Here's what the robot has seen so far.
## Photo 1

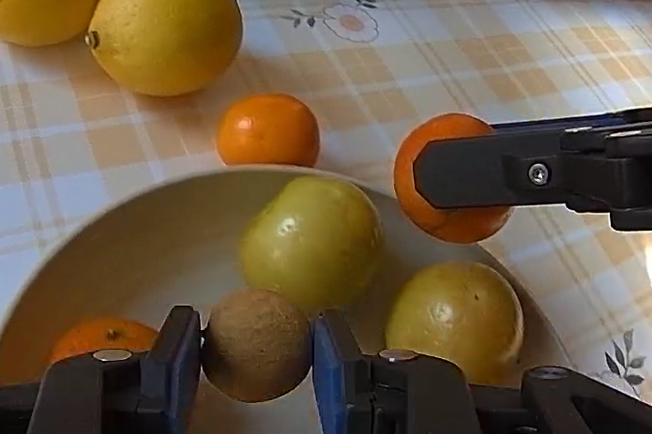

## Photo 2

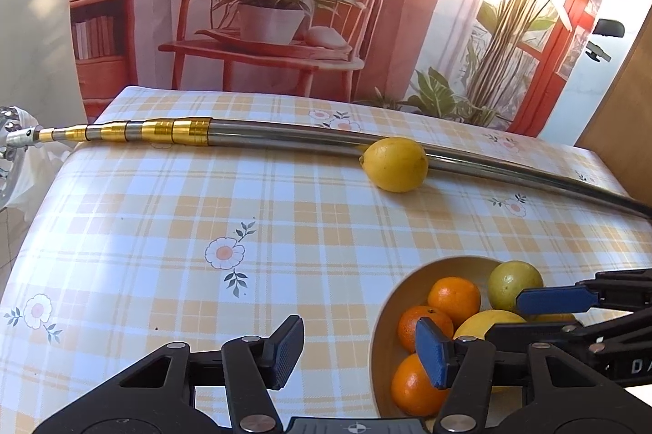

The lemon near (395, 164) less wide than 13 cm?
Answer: yep
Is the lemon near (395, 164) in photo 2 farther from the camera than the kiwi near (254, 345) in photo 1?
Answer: yep
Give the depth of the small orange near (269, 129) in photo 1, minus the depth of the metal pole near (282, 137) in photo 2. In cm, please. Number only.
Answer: -7.1
